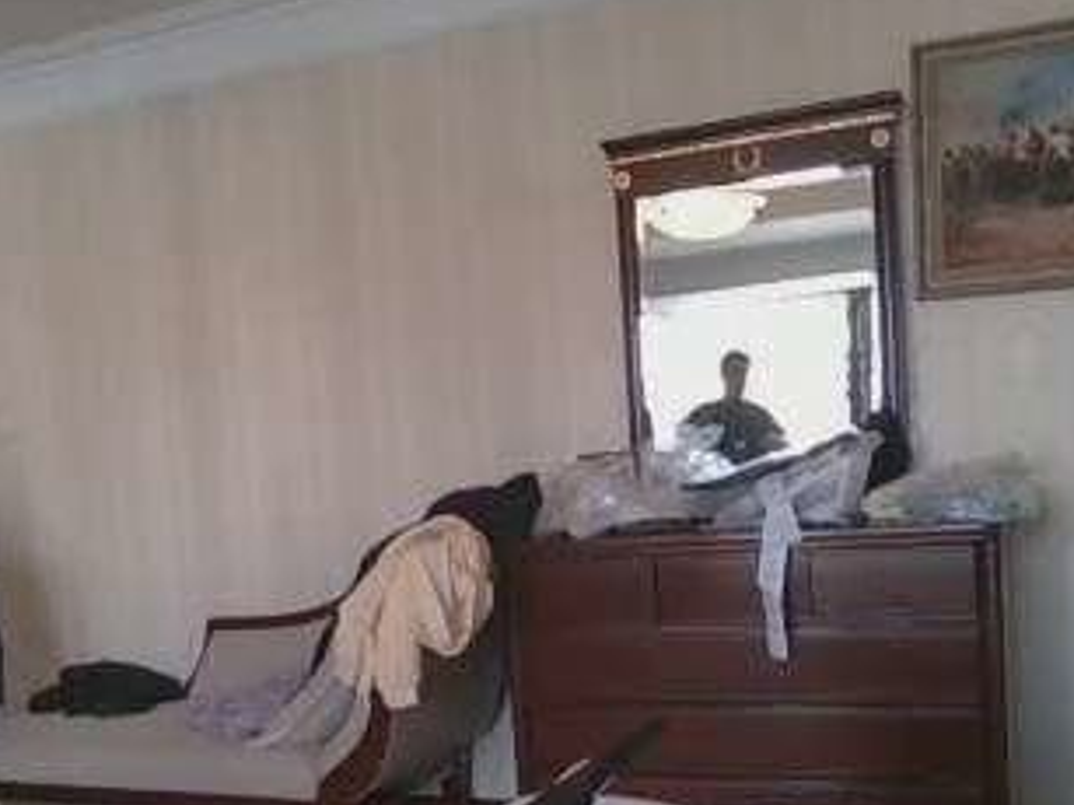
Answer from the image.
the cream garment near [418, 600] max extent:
0.47 meters.
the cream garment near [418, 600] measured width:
0.30 meters.
